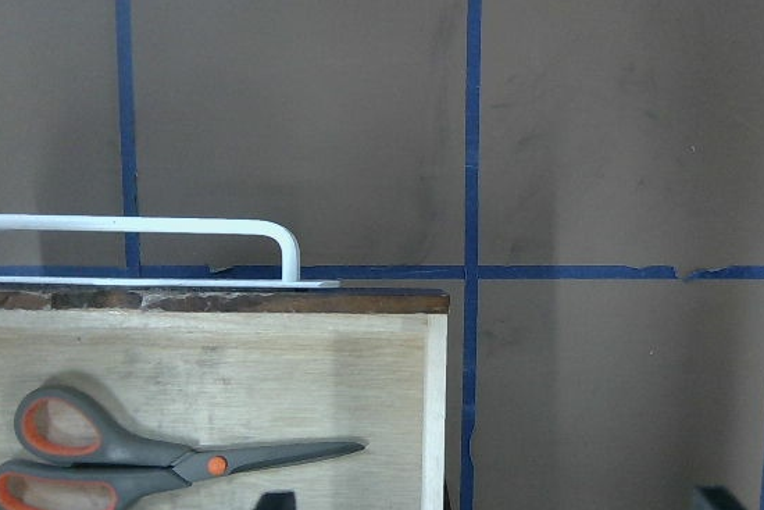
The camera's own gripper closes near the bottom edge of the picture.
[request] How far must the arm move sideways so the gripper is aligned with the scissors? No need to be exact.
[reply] Left by 20 centimetres
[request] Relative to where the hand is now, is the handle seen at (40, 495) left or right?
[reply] Left
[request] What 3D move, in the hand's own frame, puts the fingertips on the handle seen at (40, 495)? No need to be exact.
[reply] Left by 23 centimetres, then down by 9 centimetres, then forward by 19 centimetres
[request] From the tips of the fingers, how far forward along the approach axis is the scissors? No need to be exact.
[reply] 19 centimetres
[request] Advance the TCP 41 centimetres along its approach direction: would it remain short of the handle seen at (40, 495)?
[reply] No
